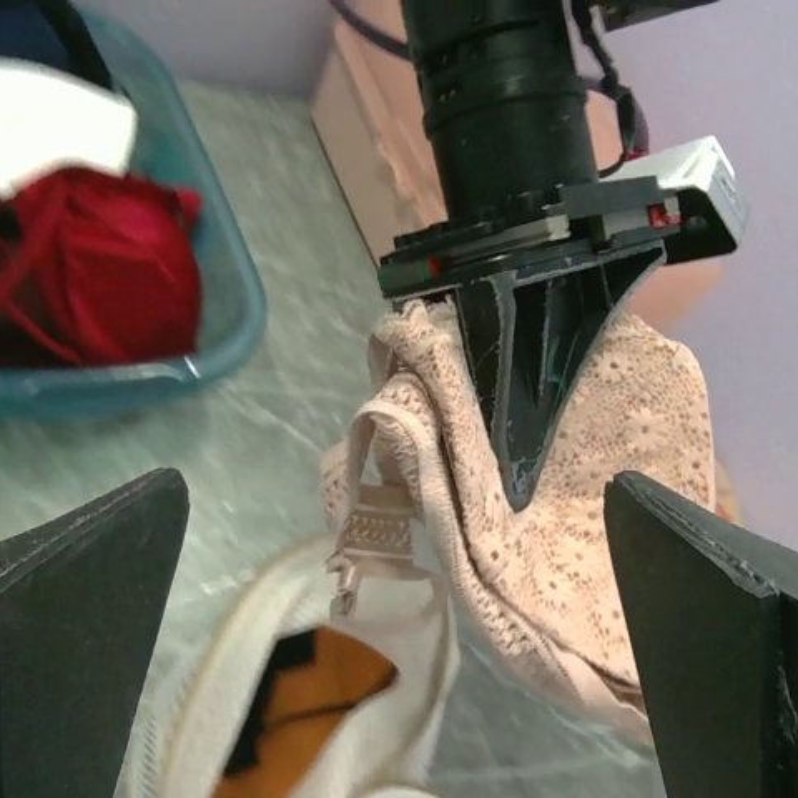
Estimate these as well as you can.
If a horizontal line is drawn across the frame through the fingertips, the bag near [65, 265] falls above it.
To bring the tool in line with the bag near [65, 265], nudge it left.
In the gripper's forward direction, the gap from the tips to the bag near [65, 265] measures 25.0 cm.
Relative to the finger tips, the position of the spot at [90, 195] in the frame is higher.
